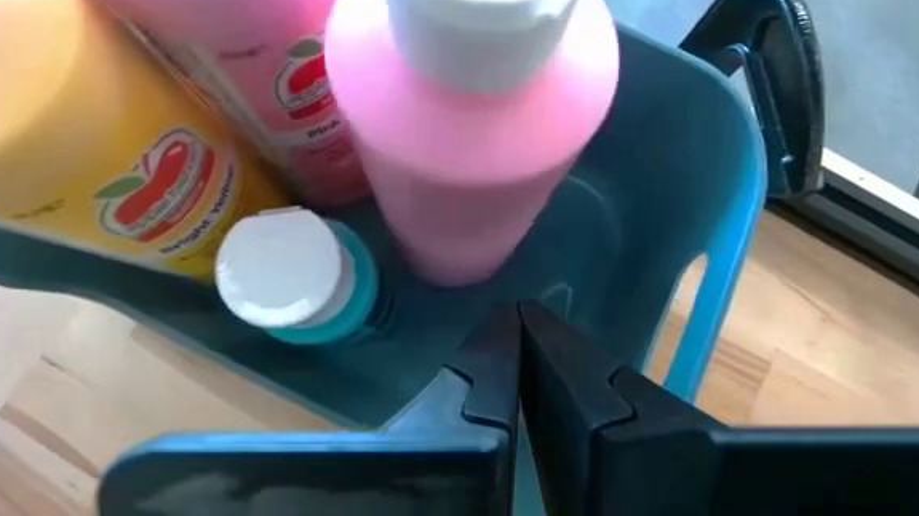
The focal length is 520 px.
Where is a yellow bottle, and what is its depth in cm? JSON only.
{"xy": [64, 149], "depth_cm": 8.7}
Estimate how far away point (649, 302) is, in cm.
17.8
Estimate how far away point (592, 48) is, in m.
0.081
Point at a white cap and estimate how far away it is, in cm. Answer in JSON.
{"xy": [288, 275], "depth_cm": 11.1}
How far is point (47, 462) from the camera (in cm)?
18.9
